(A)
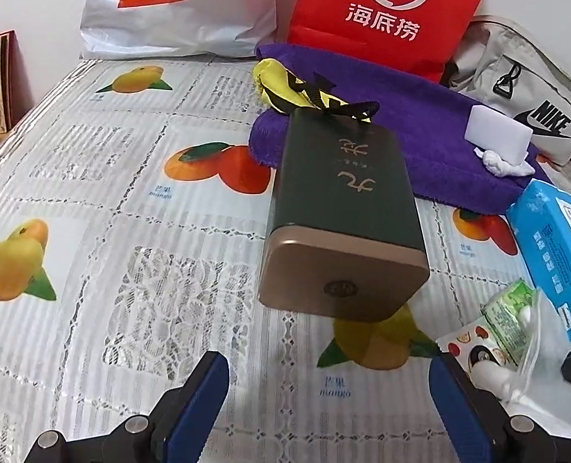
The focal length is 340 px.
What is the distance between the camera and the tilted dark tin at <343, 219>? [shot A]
15.6 centimetres from the camera.
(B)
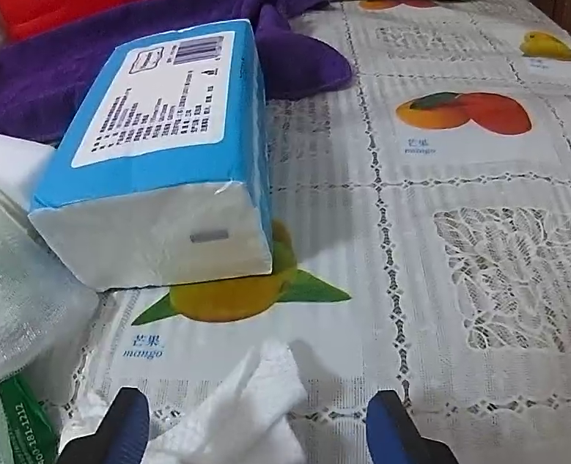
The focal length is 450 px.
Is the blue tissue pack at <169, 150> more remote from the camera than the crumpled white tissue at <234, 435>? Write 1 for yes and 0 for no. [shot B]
1
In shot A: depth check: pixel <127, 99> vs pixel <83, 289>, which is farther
Looks like pixel <127, 99>.
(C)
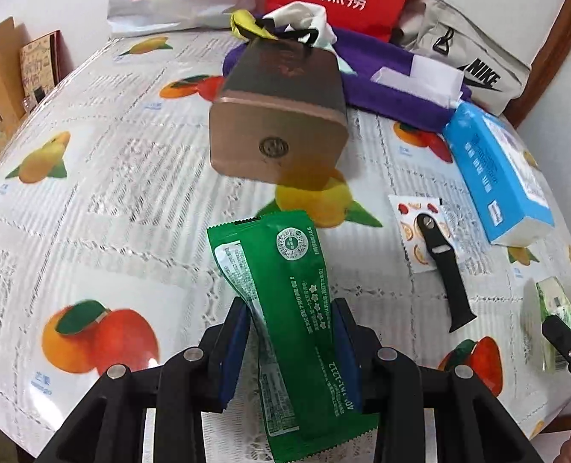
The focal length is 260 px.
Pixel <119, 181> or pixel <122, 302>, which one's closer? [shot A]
Pixel <122, 302> is closest.
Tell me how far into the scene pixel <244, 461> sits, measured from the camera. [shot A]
Its depth is about 13.0 centimetres.
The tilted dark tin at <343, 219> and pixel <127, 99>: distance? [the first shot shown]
Looks like 27.2 centimetres.
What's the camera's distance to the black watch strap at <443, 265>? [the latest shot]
Roughly 17.0 centimetres from the viewpoint.
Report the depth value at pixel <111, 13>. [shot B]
Around 42.7 centimetres.
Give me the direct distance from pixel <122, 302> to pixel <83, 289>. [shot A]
~2.8 centimetres
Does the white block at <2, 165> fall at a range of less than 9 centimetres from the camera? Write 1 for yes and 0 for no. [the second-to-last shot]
0
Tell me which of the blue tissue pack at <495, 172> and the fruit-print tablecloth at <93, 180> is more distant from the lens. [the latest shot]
I think the blue tissue pack.
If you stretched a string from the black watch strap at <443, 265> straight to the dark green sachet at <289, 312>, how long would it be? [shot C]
They're about 13.0 centimetres apart.
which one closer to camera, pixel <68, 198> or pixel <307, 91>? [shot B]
Pixel <68, 198> is closer.
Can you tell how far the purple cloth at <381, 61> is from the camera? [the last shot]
Close to 35.5 centimetres.
